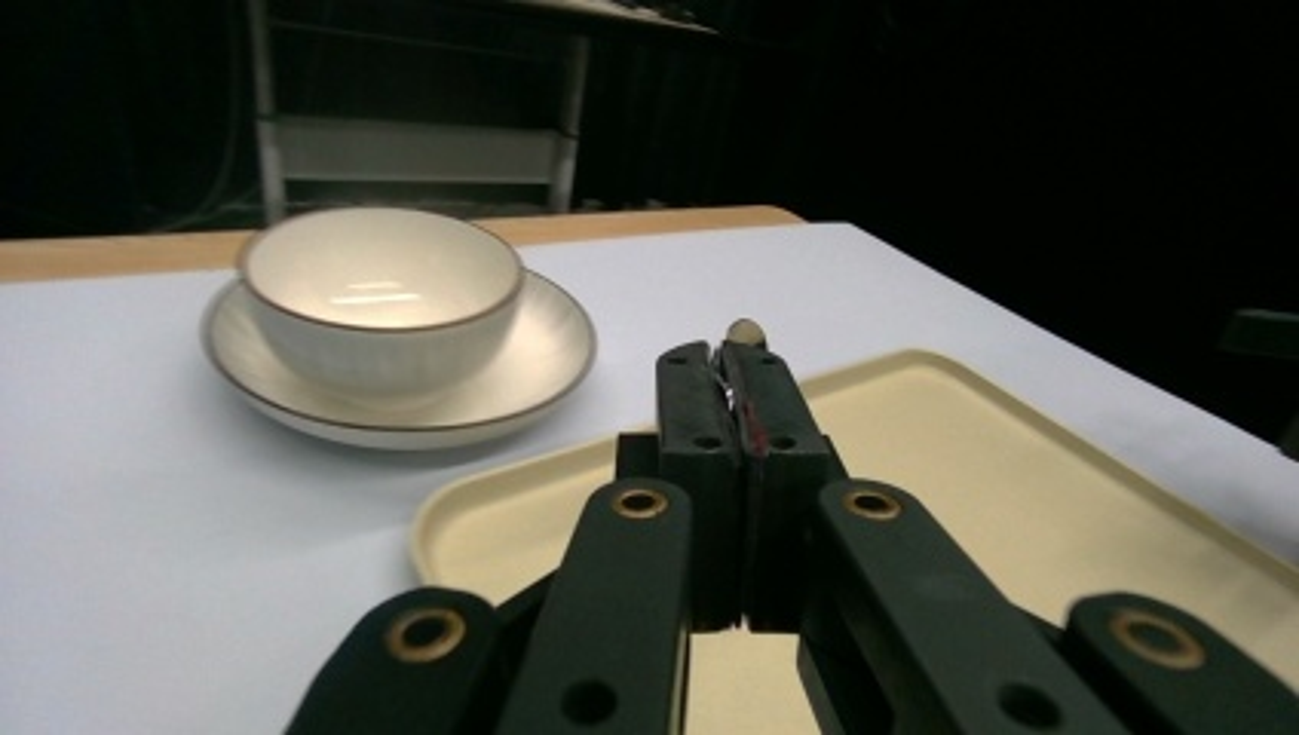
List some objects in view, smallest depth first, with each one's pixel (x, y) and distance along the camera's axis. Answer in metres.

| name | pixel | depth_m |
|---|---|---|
| white bowl | [366, 304] | 0.318 |
| beige plastic tray | [1052, 519] | 0.350 |
| white saucer plate | [549, 350] | 0.358 |

